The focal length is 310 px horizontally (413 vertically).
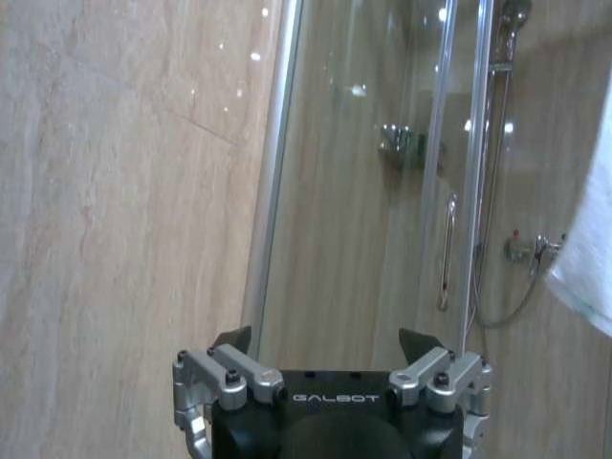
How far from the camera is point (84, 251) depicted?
1.369ft

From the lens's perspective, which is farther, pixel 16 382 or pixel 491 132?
pixel 491 132

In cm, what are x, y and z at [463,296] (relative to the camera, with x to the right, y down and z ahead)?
(24.5, 7.5, 50.0)

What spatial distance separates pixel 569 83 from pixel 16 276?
150.1 cm

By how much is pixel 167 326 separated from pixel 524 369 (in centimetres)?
110.8

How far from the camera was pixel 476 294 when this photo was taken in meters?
1.11

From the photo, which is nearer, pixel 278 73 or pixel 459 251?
pixel 459 251

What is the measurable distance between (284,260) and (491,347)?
2.782 feet

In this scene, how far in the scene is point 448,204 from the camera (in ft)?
1.65

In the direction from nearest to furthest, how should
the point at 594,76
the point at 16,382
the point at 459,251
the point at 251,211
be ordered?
the point at 16,382
the point at 459,251
the point at 251,211
the point at 594,76

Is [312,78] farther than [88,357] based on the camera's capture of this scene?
Yes

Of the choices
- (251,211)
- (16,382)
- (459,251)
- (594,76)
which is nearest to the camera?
(16,382)

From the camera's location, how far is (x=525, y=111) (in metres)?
1.14

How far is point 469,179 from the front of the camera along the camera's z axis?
0.51m

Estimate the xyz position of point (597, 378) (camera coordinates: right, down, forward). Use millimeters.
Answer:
(869, 326, 943)

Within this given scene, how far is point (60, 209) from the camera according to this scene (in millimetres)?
391

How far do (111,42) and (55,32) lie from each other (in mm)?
61

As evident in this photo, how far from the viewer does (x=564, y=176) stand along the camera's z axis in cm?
105.4

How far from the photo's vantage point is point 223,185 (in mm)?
601

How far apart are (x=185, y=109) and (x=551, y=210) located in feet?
3.84

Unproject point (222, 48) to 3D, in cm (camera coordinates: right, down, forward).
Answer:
(-16.2, -25.6, 56.6)

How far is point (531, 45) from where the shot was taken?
115.3cm

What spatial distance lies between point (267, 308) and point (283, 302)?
0.119 feet
